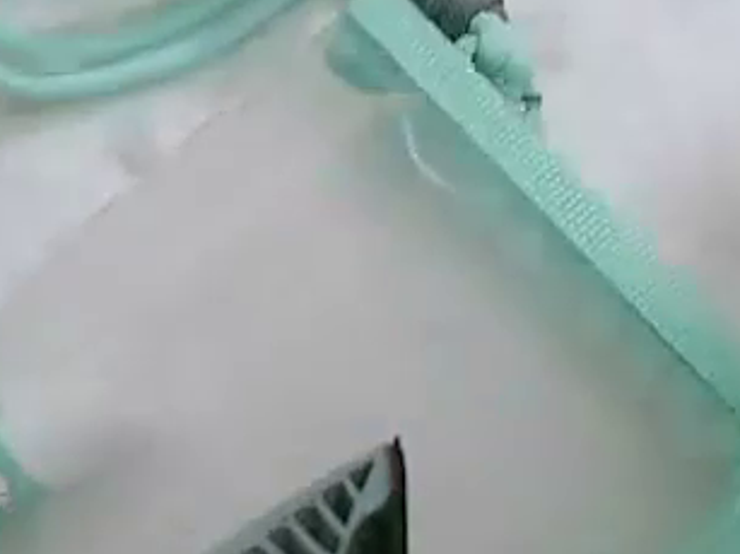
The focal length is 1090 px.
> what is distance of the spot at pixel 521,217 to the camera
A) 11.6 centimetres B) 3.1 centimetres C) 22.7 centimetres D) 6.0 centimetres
C
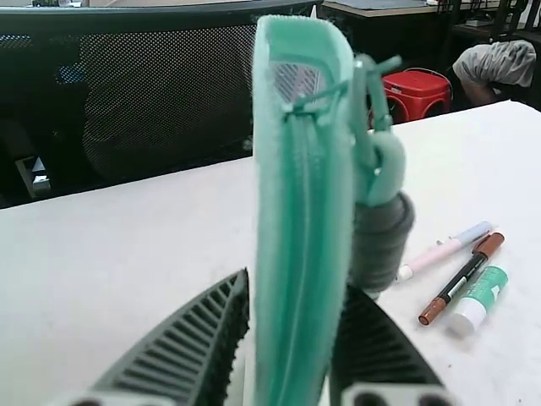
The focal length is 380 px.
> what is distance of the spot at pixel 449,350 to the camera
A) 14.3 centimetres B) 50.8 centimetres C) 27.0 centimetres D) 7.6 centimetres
C
